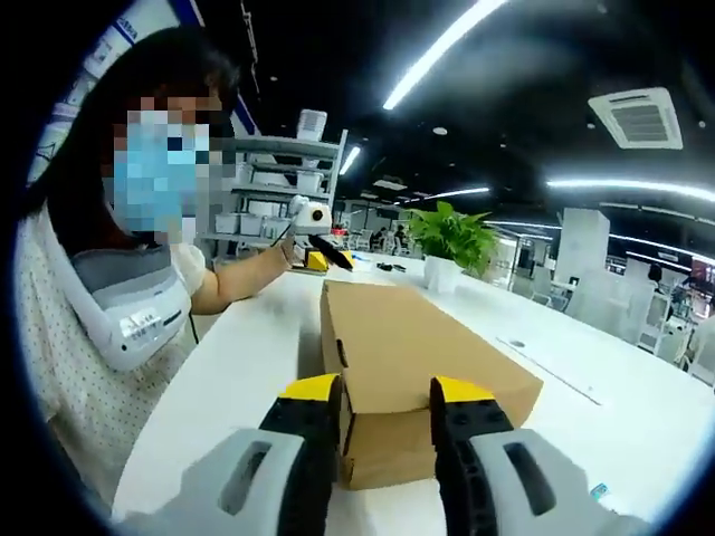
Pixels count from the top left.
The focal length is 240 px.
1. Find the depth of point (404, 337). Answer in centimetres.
20.0 cm
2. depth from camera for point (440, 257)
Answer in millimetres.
843 mm
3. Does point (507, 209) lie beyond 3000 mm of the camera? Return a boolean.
true
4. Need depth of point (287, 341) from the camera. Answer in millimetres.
329 mm
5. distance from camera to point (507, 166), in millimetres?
3417 mm
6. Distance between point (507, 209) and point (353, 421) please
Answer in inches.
241.7 in
